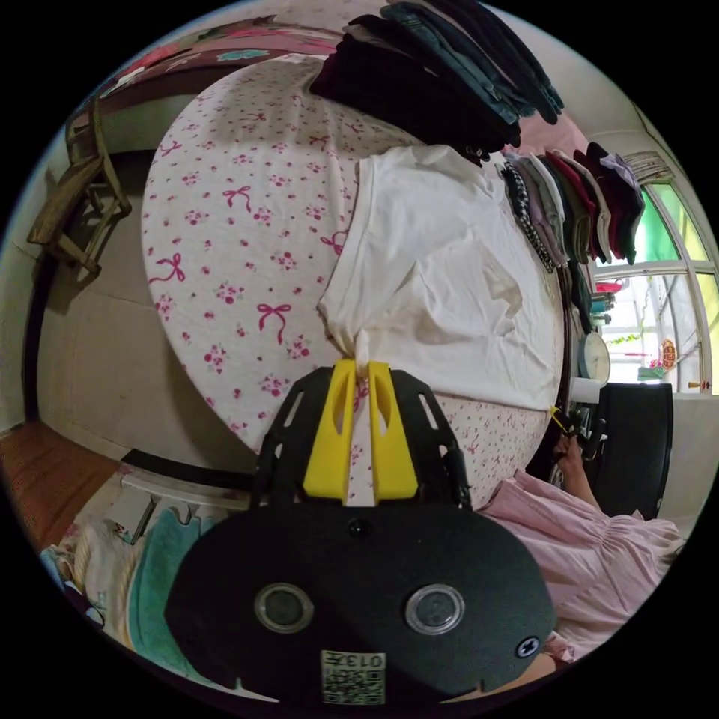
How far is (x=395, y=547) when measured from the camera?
0.132ft

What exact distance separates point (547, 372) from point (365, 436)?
0.749m

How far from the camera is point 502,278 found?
387 millimetres

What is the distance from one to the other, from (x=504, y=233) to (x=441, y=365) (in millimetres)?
488

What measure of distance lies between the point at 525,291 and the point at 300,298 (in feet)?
2.052

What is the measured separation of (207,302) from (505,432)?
0.576 m

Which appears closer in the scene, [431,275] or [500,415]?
[431,275]

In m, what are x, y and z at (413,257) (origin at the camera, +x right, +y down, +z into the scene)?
(0.069, -0.141, 0.252)

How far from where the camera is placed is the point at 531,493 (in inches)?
15.00

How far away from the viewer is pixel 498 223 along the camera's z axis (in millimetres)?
422

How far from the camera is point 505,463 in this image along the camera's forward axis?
0.421m

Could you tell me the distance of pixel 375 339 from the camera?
23.3cm

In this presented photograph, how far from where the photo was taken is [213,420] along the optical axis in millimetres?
926

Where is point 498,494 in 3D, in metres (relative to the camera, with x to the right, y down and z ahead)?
(0.335, 0.318, 0.390)

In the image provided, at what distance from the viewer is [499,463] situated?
1.317 feet

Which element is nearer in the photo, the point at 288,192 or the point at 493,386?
the point at 288,192

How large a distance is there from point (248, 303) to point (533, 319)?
71.5cm

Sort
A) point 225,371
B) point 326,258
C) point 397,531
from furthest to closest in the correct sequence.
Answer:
point 326,258 → point 225,371 → point 397,531

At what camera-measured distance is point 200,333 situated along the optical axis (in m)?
0.148

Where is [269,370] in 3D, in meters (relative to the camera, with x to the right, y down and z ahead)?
(-0.082, 0.005, 0.179)

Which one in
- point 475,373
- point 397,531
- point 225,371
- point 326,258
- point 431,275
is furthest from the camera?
point 475,373

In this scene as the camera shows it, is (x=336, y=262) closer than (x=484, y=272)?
Yes

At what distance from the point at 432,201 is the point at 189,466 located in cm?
145.2
